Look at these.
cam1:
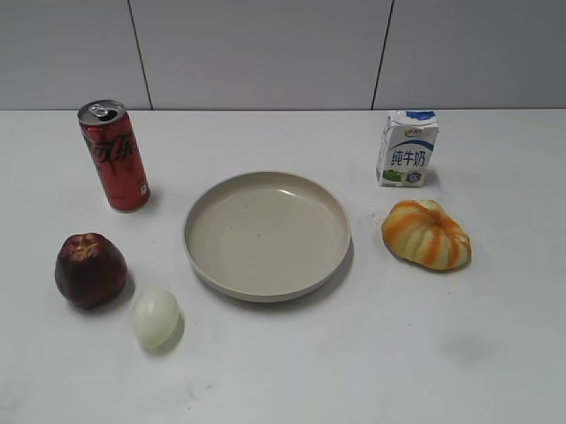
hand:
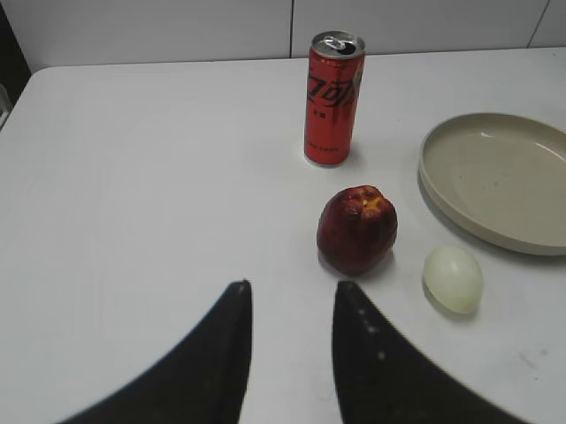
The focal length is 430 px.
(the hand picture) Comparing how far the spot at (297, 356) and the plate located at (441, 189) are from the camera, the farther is the plate located at (441, 189).
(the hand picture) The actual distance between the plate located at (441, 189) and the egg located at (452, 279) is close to 13.2 cm.
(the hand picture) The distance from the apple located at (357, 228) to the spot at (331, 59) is 16.4 cm.
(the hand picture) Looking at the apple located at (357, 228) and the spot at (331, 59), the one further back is the spot at (331, 59).
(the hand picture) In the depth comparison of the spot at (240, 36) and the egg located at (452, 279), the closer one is the egg located at (452, 279).
